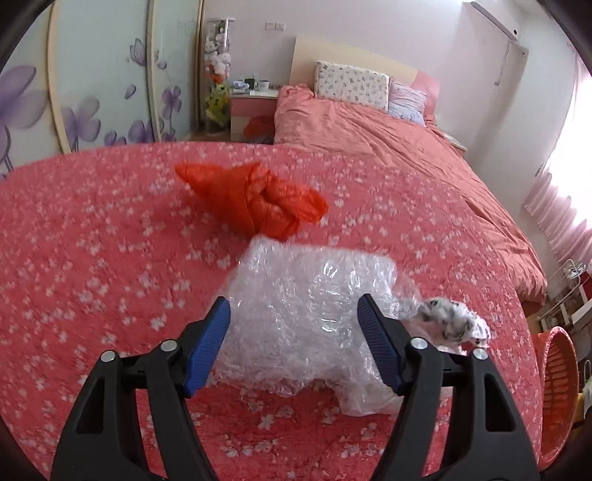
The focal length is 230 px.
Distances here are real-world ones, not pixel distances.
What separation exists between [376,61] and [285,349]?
232.0 centimetres

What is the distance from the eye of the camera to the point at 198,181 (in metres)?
0.190

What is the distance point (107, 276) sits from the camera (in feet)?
0.482

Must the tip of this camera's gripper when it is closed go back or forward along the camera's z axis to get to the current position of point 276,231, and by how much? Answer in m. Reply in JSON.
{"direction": "forward", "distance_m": 0.055}

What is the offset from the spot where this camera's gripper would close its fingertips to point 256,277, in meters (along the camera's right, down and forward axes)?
(-0.022, -0.014, 0.005)

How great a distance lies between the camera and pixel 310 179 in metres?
0.278

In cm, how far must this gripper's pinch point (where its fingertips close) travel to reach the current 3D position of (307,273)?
1.9

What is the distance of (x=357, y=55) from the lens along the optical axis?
1474 millimetres

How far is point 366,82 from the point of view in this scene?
1543 millimetres

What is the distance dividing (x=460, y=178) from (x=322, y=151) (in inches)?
35.96

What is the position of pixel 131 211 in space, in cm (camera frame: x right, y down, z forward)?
(-17.5, -3.4, 20.0)

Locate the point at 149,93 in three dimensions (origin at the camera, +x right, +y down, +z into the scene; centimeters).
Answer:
(-94.5, -97.2, 102.0)

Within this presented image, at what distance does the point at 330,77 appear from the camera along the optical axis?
152.3cm

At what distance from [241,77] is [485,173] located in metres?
3.038

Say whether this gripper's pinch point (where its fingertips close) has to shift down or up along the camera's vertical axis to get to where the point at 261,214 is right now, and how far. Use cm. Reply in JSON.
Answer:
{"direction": "up", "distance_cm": 5.7}

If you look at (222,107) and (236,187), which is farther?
(222,107)

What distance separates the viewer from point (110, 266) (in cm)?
15.3

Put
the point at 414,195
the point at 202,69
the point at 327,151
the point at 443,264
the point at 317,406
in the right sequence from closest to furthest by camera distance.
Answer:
the point at 317,406
the point at 443,264
the point at 414,195
the point at 327,151
the point at 202,69

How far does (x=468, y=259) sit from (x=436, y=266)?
0.070 metres

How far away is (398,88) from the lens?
5.274 feet

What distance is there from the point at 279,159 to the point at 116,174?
240 millimetres

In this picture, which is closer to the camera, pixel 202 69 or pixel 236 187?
pixel 236 187

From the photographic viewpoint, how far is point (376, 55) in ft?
4.803

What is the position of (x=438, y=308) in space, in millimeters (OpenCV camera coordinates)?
(107, 49, 141)

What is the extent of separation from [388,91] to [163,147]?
2.069 metres

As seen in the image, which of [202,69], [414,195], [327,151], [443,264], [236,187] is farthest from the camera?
[202,69]

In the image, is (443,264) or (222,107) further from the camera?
(222,107)
